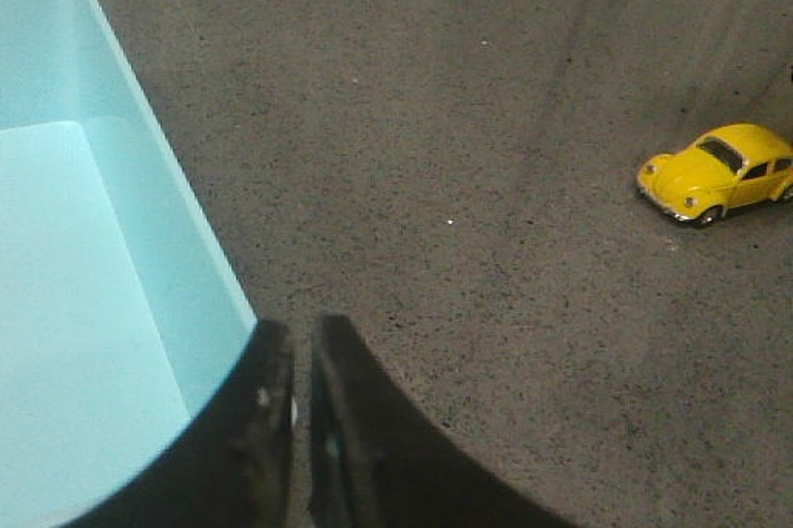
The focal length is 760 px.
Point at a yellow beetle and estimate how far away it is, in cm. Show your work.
Position in the image: (736, 165)
Endpoints: (705, 133), (728, 209)
Size in pixels = √((728 - 705)² + (209 - 133)²) = 79 px
Actual size ≈ 4.9 cm
Distance from the camera = focal length · actual size / size in pixels = 760 · 4.9 / 79 = 47.1 cm
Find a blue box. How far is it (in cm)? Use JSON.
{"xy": [26, 308], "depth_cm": 36.0}
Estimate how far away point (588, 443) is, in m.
0.330
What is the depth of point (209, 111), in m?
0.507
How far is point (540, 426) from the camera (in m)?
0.334
